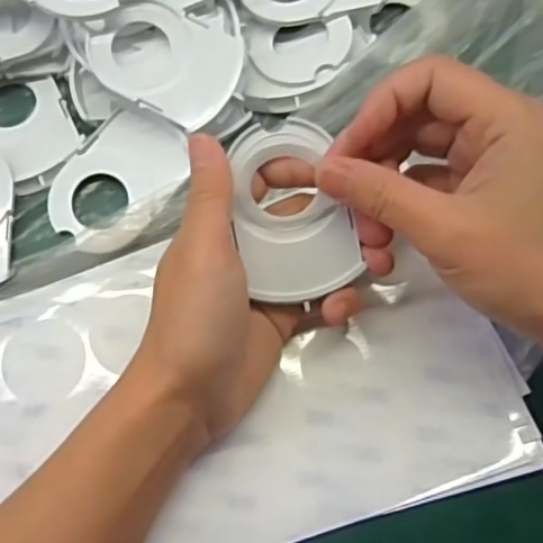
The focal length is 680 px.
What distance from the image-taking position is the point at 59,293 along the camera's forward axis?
32.6cm

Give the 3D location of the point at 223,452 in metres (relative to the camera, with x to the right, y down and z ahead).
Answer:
(-0.022, 0.082, 0.306)

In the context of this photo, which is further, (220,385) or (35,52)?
(35,52)

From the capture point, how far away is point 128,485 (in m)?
0.26

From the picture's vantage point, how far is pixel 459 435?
309 millimetres

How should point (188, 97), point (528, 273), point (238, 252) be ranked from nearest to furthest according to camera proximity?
point (528, 273)
point (238, 252)
point (188, 97)

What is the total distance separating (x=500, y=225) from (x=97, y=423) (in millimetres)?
170

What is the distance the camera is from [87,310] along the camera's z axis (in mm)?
325

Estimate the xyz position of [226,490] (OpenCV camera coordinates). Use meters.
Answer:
(-0.020, 0.098, 0.301)

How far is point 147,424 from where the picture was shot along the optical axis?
26.0 cm

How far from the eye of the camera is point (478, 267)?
253mm

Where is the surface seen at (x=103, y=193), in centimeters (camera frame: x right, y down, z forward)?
(-8.7, -4.0, 34.9)

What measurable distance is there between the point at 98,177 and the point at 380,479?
0.20 m

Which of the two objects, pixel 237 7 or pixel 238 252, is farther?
pixel 237 7

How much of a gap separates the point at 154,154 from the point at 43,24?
96 millimetres

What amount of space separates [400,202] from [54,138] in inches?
7.50

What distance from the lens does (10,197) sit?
33.8 cm

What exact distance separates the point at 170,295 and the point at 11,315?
104 mm

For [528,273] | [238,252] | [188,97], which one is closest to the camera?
[528,273]

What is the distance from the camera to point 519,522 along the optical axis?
0.990 ft

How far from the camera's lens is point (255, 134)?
289 millimetres

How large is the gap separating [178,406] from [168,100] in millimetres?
157

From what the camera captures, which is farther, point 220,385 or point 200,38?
point 200,38
